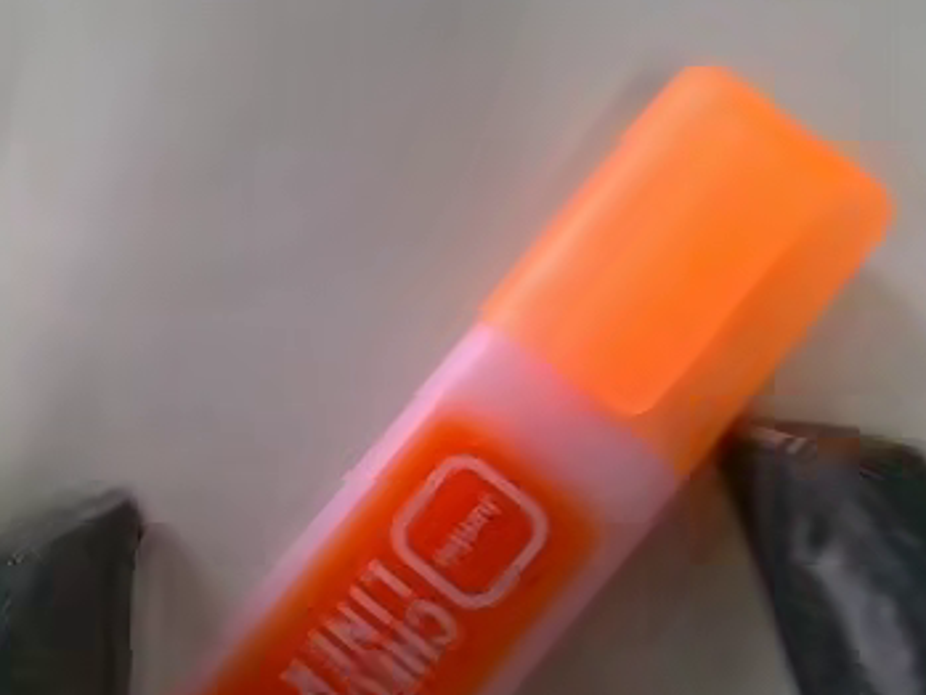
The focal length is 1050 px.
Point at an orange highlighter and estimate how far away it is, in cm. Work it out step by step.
Position in the image: (600, 372)
Edge pixels: (363, 457), (568, 621)
Apparent span = √((568 − 363)² + (621 − 457)²) = 263 px
Actual span ≈ 2.3 cm
Distance from the camera = focal length × actual span / apparent span = 1050 × 2.3 / 263 = 9.2 cm
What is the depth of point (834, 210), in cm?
8.8
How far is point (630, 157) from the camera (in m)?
0.09
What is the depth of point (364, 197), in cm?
10.8
